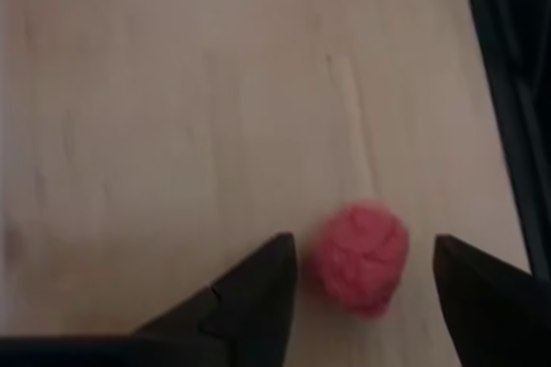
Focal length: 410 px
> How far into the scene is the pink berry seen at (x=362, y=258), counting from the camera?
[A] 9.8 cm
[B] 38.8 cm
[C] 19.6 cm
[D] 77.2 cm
[A] 9.8 cm
